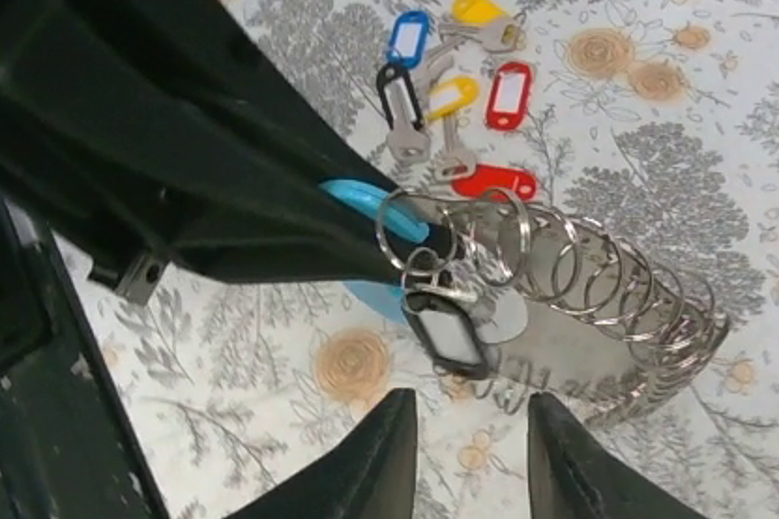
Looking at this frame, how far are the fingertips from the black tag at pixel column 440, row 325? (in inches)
The Euclidean distance from the gripper fingertips to the black tag at pixel column 440, row 325 is 2.4 inches.
